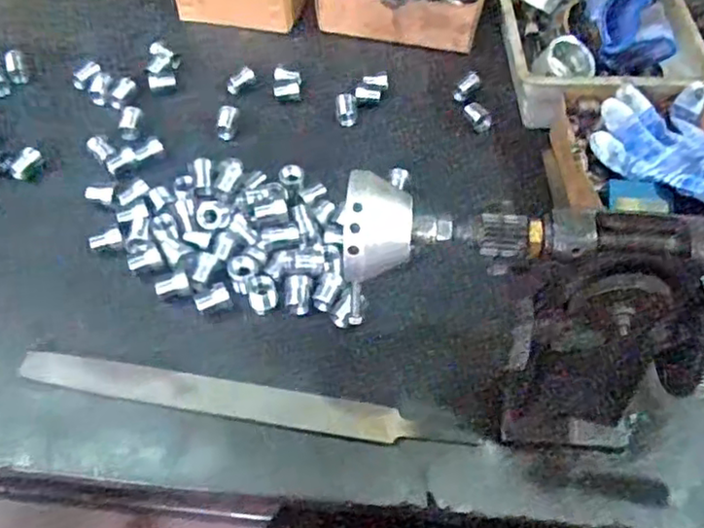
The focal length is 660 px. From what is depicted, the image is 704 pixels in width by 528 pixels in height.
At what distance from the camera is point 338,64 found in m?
0.642

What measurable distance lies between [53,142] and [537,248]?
0.432 meters

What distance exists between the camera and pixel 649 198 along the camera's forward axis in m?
0.503

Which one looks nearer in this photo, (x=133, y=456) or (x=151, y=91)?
(x=133, y=456)

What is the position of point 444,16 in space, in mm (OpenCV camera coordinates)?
(92, -246, 648)

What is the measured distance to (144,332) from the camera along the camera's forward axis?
1.569 ft

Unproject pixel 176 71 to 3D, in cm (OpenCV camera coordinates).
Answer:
(-16.3, -18.0, 62.7)

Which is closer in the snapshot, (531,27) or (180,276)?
(180,276)

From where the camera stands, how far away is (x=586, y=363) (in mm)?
436

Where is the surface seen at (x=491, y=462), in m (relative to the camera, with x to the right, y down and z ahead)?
(0.090, 0.128, 0.417)

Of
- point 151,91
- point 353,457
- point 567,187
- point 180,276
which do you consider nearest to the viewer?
point 353,457

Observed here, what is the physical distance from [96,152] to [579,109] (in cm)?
40.8

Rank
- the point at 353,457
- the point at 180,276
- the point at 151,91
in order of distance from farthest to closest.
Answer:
the point at 151,91 > the point at 180,276 > the point at 353,457

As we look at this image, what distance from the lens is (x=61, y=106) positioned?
1.959 feet

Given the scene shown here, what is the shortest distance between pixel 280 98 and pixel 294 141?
56mm

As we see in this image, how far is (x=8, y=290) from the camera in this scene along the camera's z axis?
19.89 inches

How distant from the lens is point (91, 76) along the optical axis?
0.621m

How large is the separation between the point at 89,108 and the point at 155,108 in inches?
2.19

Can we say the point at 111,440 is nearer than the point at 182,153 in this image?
Yes

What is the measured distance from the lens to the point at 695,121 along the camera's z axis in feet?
1.787

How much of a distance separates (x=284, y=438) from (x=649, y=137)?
37.9 centimetres

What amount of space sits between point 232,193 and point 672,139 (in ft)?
1.193

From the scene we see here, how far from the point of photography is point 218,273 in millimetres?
483
